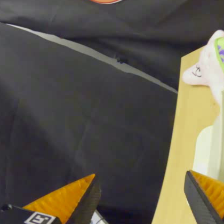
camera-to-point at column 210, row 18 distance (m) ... 0.428
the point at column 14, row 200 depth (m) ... 0.672
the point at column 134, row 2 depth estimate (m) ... 0.479
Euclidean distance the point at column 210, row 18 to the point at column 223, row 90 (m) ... 0.415
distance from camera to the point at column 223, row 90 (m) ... 0.224
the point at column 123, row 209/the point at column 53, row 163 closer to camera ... point at column 53, row 163
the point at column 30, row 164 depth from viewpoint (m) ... 0.755
